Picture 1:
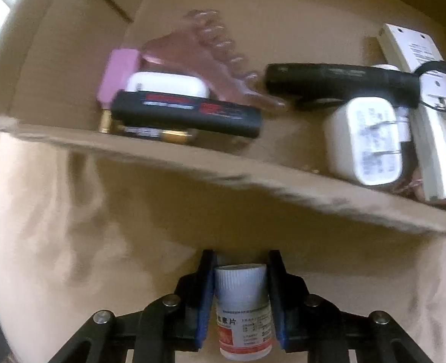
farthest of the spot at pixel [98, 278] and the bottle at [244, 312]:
the spot at pixel [98, 278]
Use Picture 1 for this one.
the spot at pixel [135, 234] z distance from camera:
0.126 m
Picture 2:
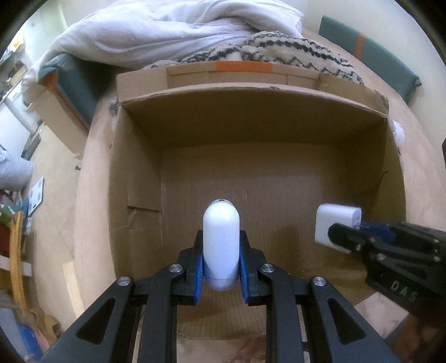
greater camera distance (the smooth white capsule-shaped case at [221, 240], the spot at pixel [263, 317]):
the spot at pixel [263, 317]
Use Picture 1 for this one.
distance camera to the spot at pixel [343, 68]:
0.097 m
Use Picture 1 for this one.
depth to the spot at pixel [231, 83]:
0.132 m
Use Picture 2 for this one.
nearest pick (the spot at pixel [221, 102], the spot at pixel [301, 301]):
the spot at pixel [301, 301]
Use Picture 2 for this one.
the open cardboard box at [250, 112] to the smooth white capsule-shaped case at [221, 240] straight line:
0.115 m
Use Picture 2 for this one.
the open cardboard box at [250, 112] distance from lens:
0.143 m
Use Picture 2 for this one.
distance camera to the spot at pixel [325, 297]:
0.051 m
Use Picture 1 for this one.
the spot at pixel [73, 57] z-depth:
0.105 m
